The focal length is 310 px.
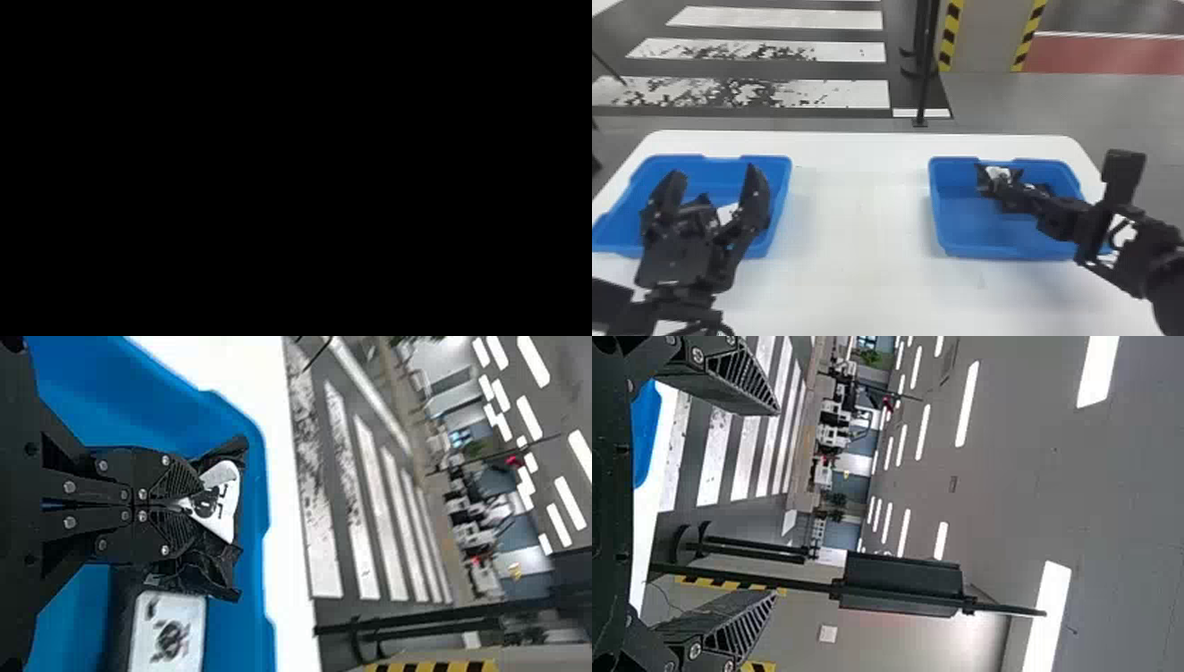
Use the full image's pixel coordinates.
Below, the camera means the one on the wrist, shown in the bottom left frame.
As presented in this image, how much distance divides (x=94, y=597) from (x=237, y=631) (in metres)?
0.109

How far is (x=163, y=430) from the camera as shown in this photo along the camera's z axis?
0.302 meters

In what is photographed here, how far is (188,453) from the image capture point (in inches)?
12.90

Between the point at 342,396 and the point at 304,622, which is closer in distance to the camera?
the point at 304,622

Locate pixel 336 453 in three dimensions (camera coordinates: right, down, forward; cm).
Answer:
(37.0, -46.7, 281.2)

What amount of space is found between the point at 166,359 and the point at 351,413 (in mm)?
3450

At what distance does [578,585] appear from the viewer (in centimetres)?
104.1

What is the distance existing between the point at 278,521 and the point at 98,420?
25.3 centimetres

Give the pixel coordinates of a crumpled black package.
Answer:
[218, 504]

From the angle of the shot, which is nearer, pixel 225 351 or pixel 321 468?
pixel 225 351

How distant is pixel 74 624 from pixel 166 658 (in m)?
0.064

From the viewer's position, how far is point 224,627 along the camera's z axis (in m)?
0.259

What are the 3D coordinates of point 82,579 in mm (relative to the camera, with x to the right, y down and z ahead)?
(-149, 52, 214)

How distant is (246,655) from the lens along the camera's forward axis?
0.803 ft

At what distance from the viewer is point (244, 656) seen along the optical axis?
24.5cm

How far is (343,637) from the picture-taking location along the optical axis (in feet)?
6.281

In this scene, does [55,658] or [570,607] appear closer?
[55,658]

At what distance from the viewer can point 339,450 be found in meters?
2.874
